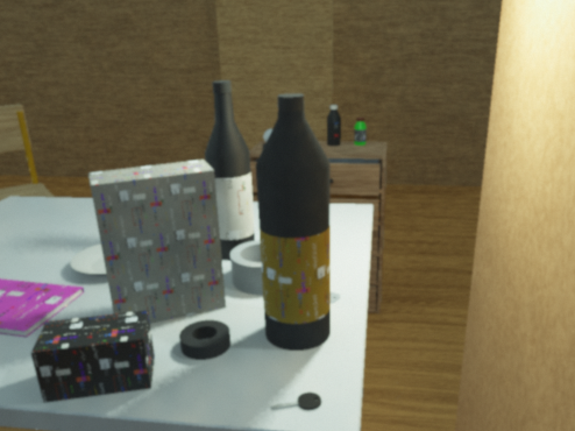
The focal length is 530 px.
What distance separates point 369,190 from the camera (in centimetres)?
201.9

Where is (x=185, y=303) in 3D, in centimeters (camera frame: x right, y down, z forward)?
(-14.5, 12.5, 75.3)

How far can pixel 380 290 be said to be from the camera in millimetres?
2240

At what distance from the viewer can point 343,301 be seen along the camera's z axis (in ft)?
2.577

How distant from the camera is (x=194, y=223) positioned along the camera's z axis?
721 mm

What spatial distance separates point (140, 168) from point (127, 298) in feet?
0.585

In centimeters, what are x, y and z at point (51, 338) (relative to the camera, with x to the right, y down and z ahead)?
(-26.4, 13.8, 59.2)

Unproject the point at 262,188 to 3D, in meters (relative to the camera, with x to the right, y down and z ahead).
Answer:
(-0.029, -0.031, 0.615)

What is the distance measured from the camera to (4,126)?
2573 millimetres

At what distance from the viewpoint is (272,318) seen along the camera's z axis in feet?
2.189

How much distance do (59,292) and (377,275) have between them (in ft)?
5.439

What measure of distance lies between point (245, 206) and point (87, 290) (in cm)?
28.8

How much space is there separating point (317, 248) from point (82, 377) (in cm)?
30.3

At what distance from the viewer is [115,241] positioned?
69.1cm

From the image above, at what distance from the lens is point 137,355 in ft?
1.936

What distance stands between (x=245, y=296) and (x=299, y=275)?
20.1 cm

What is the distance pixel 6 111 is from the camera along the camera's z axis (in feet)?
8.407
